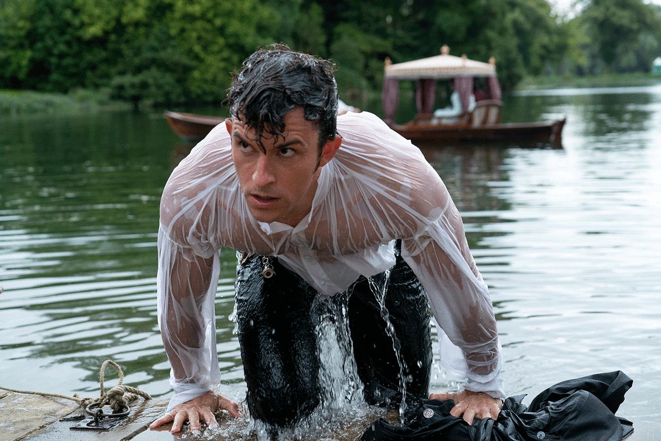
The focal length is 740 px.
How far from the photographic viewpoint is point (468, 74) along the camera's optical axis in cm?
1956

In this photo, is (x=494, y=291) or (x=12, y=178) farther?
(x=12, y=178)

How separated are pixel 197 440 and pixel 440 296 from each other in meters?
1.18

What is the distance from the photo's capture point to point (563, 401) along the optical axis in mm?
2984

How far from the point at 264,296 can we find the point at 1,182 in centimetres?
1111

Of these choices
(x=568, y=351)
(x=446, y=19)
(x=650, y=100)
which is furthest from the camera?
(x=446, y=19)

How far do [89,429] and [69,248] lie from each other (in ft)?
15.3

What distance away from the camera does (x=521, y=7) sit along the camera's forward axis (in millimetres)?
57156

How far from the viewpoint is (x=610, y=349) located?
15.5 ft

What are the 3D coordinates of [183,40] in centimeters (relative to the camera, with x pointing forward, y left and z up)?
(4244, 843, 1035)

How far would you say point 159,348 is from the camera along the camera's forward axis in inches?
194

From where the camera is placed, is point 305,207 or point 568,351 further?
point 568,351

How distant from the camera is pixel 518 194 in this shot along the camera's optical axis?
10805 millimetres

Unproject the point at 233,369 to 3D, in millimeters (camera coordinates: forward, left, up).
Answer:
(4555, 597, -918)

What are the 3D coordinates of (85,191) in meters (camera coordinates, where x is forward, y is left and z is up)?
(11.66, 3.85, 0.46)

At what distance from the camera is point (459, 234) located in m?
2.80

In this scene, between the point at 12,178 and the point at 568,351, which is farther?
the point at 12,178

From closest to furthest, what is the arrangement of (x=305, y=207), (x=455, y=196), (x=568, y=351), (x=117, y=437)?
(x=305, y=207), (x=117, y=437), (x=568, y=351), (x=455, y=196)

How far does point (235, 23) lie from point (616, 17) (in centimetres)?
4322

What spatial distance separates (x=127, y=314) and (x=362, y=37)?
45132 mm

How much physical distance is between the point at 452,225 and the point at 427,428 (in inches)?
31.2

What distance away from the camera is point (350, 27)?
162 feet

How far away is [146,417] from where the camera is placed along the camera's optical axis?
336 centimetres
